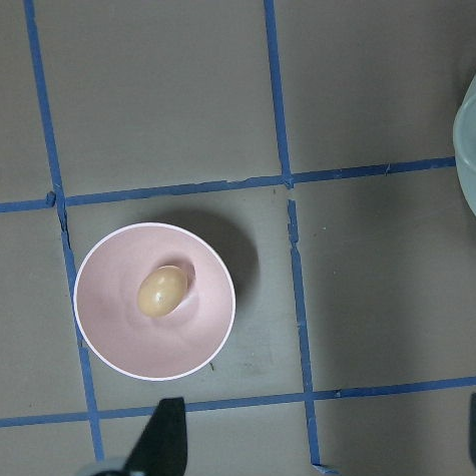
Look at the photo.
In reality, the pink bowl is 0.15 m wide.
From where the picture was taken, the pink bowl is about 0.47 m away.
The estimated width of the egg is 0.06 m.
